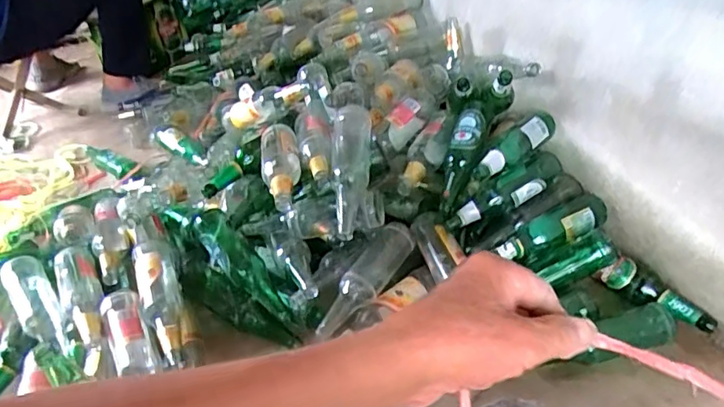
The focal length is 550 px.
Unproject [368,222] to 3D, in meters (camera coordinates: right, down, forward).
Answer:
(0.012, 0.034, 0.983)

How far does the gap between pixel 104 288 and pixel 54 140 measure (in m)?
1.25

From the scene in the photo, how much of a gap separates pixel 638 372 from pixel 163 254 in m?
0.88

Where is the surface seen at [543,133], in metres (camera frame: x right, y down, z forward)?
(0.378, -0.146, 1.151)

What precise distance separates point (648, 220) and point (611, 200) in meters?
0.10

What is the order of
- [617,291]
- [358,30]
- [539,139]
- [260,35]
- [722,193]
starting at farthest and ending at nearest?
[260,35]
[358,30]
[539,139]
[617,291]
[722,193]

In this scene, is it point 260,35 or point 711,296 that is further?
point 260,35

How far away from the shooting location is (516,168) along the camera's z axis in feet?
3.75

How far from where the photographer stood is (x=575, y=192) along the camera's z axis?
1134 millimetres

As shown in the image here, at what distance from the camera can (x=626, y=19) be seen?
3.159 ft

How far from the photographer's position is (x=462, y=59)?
1465 mm

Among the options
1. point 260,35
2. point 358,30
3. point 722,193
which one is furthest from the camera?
point 260,35

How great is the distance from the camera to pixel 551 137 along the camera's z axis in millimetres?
1210

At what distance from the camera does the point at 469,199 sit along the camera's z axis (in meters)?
1.11

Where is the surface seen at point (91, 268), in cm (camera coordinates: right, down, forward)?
(-53.0, 12.7, 108.4)

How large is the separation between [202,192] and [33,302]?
37.2 cm

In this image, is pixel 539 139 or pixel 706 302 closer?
pixel 706 302

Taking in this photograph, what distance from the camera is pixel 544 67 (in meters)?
1.16

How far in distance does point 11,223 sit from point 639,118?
1.44m

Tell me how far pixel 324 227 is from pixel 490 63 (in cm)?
56.2

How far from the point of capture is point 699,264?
3.123 feet

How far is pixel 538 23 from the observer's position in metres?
1.16
